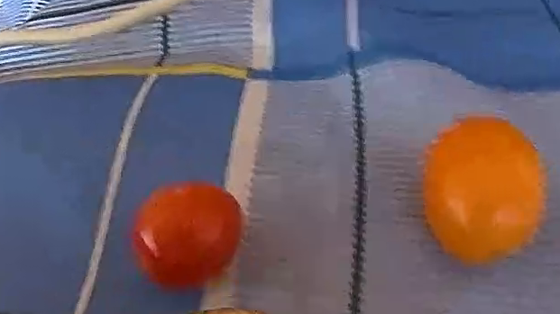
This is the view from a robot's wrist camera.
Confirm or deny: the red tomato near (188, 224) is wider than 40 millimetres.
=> Nope
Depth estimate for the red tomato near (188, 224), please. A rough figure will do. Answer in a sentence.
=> Judging by eye, the red tomato near (188, 224) is 137 millimetres from the camera.
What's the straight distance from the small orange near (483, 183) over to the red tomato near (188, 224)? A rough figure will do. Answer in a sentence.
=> A string stretched from the small orange near (483, 183) to the red tomato near (188, 224) would measure 74 millimetres.
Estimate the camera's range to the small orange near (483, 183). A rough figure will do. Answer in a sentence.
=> The distance from the camera to the small orange near (483, 183) is 123 millimetres.
